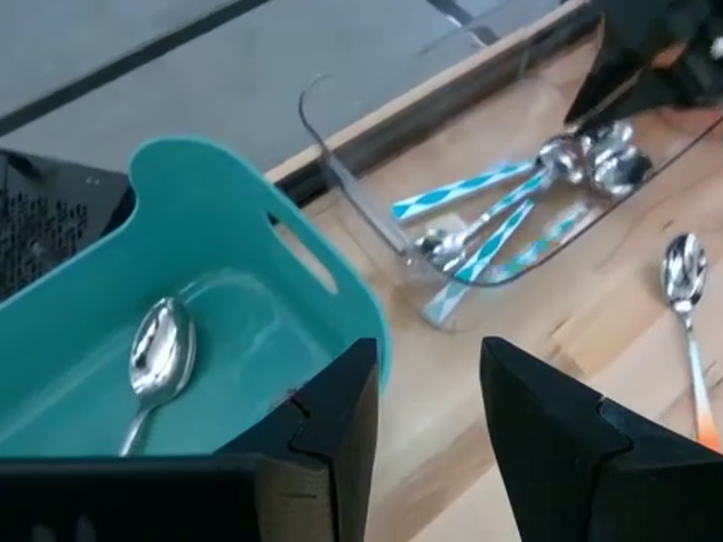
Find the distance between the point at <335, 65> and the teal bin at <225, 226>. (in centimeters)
141.9 cm.
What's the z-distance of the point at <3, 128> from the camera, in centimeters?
151.0 cm.
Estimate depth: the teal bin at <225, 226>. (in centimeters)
30.7 cm.
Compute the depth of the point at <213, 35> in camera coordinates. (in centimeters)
165.5 cm.
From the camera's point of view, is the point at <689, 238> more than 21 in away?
No.
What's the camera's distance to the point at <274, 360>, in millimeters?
321 mm.
